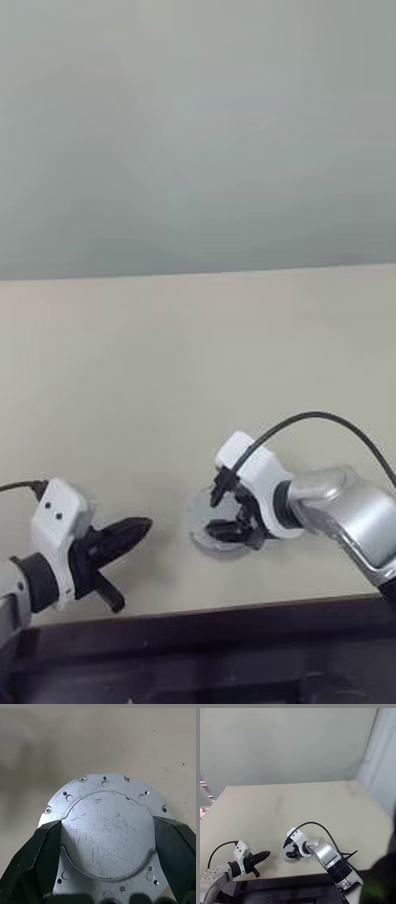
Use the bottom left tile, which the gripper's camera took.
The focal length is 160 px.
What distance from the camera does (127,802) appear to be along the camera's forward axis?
0.330ft

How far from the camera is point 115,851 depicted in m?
0.092

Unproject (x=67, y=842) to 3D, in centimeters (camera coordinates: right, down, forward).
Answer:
(-1.8, 2.2, 9.5)

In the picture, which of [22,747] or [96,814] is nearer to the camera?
[96,814]

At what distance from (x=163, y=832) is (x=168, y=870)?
19 millimetres

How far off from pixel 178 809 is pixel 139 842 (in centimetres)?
5.9

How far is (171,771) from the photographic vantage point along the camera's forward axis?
144 millimetres

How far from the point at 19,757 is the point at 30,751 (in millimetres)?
12

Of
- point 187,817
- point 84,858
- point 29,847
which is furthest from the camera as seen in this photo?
point 187,817

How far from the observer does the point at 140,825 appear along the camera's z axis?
0.318ft

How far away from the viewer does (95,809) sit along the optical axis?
0.327ft

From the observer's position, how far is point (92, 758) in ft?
0.500

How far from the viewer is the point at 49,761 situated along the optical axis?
0.503 feet

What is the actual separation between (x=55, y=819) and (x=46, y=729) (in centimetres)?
11.5

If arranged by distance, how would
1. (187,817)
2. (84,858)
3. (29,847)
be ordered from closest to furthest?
(29,847), (84,858), (187,817)

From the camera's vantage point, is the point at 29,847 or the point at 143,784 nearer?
the point at 29,847

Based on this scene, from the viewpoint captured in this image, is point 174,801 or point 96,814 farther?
point 174,801

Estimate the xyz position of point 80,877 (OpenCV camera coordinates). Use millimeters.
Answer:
(-10, 40, 89)

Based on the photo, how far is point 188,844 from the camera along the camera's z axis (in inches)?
2.70

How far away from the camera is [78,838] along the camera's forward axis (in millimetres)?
95

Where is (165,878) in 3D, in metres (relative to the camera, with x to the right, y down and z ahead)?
(0.037, 0.039, 0.089)

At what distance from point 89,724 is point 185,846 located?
0.477 feet

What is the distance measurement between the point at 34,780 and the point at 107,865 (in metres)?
0.103
